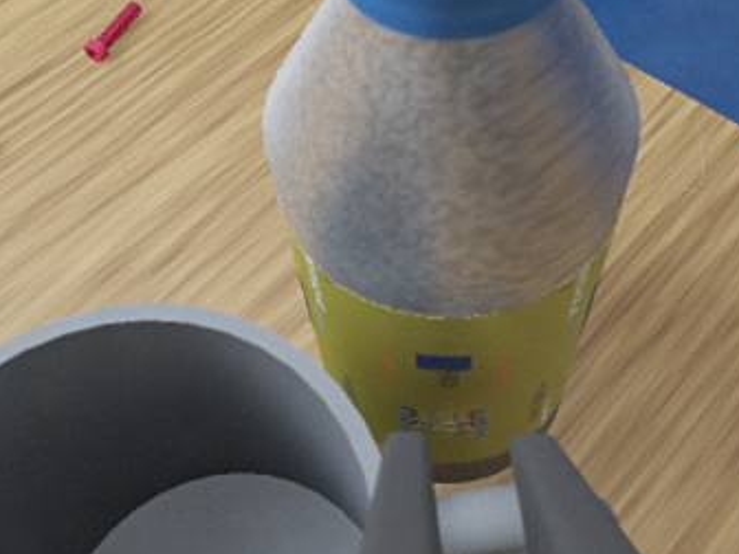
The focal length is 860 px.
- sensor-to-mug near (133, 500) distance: 194 mm.
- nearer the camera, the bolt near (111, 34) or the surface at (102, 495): The surface at (102, 495).
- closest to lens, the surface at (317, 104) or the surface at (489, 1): The surface at (489, 1).
